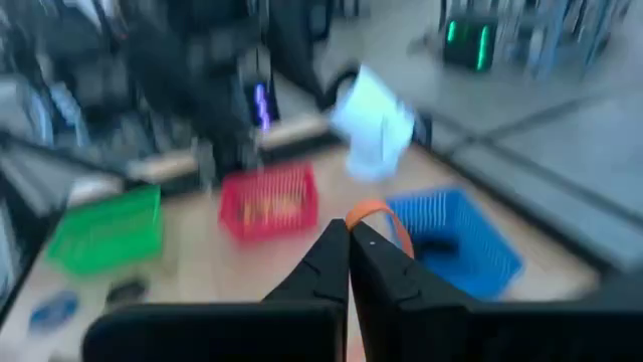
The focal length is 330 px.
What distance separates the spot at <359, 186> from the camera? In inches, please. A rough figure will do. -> Its depth is about 23 in.
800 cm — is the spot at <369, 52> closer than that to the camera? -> Yes.
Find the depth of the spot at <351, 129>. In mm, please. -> It's roughly 547 mm from the lens.
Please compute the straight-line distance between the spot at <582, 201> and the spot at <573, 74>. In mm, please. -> Approximately 1935 mm.
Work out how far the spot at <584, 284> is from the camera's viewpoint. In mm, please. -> That's 370 mm.
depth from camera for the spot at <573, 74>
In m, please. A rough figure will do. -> Approximately 2.93 m.
